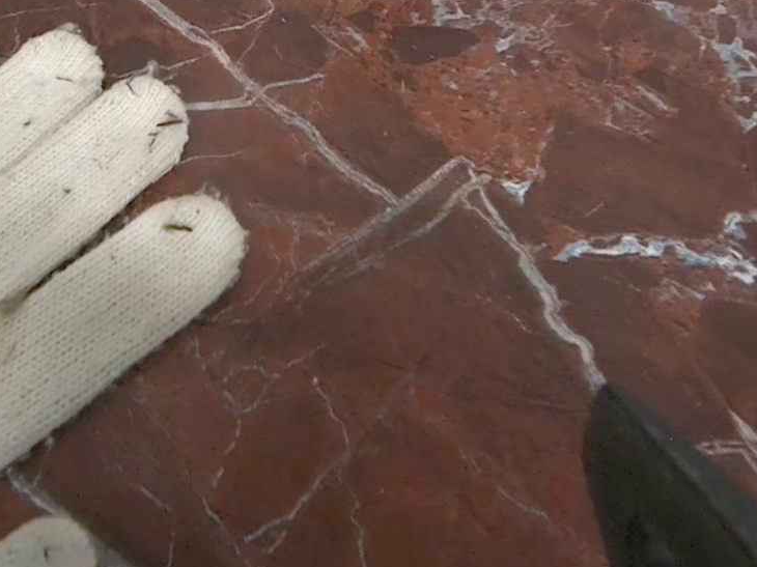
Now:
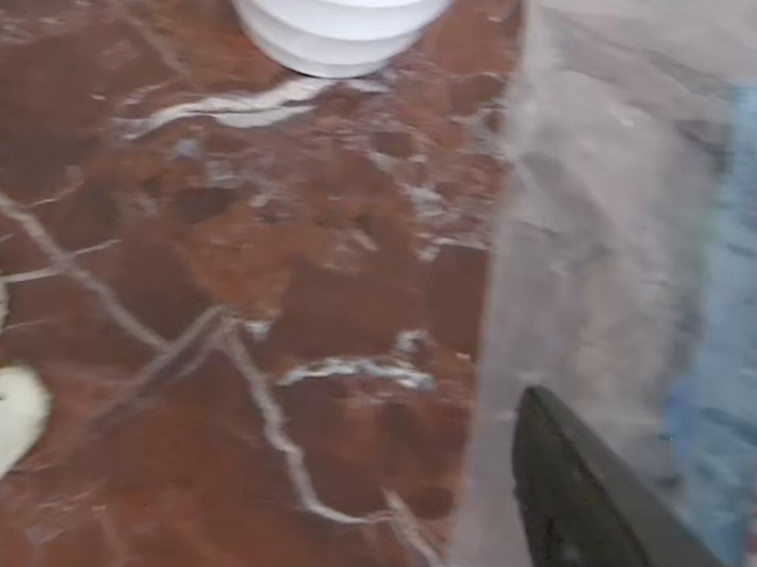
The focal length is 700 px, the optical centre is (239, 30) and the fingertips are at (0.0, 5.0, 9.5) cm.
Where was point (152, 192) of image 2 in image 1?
[364, 27]
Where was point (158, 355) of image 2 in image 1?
[382, 207]
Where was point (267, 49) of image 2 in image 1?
out of view
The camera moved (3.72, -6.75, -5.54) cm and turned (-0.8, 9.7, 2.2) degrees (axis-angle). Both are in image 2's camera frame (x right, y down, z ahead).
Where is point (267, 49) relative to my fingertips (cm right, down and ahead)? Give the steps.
Match in image 1: out of view, so can't triangulate
Depth by eye ≈ 32.4 cm
Right of the camera = (x − centre x) × depth / focal length = (267 − 239) × 32.4 / 700 = 1.3 cm
Down from the camera = (y − centre y) × depth / focal length = (49 − 30) × 32.4 / 700 = 0.9 cm
From the fingertips = (right, down, depth) − fingertips = (1.3, 0.9, 32.4) − (0.0, 5.0, 9.5) = (1.3, -4.1, 22.9) cm
If I closed now, would that point be between the fingertips? no
